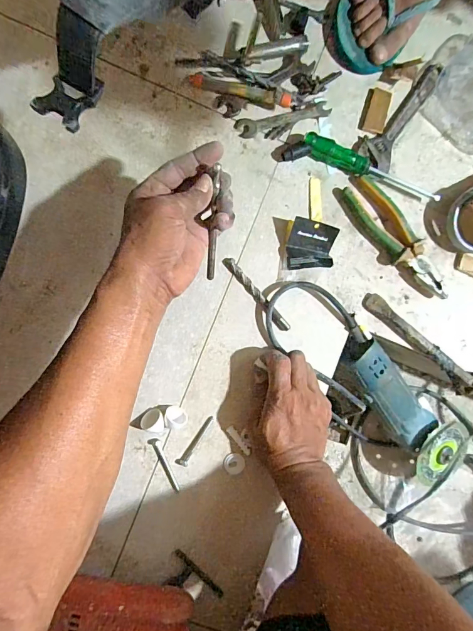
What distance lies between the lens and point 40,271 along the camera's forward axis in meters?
0.45

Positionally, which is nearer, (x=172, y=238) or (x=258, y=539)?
(x=172, y=238)

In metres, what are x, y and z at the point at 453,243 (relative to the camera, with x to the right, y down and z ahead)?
(0.287, -0.095, 0.498)

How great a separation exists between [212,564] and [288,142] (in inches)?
21.57

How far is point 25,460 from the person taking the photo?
0.25 metres

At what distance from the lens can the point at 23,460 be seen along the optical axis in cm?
25.1

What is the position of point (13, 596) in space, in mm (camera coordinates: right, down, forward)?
(-135, 171, 228)

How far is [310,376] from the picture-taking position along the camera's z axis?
453 millimetres

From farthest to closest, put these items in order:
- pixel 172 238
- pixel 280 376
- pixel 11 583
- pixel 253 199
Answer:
pixel 253 199 → pixel 280 376 → pixel 172 238 → pixel 11 583

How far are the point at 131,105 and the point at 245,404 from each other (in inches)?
16.13

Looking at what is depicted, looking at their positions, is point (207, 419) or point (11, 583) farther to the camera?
point (207, 419)

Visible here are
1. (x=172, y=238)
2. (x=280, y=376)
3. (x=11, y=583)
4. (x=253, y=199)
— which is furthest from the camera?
(x=253, y=199)

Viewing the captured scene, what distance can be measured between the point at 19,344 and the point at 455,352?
1.841 ft

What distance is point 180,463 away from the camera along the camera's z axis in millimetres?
456

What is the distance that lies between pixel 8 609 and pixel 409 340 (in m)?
0.48

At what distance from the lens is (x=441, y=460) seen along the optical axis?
1.817 feet

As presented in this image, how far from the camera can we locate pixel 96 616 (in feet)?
1.25

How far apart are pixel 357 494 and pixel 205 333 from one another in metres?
0.37

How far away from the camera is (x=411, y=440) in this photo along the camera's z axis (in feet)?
1.80

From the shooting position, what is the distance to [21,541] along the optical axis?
0.24m

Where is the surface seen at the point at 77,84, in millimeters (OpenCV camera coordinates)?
(-139, -202, 330)

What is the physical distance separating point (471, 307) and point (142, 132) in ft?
1.64

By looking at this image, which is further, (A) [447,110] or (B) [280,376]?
(A) [447,110]
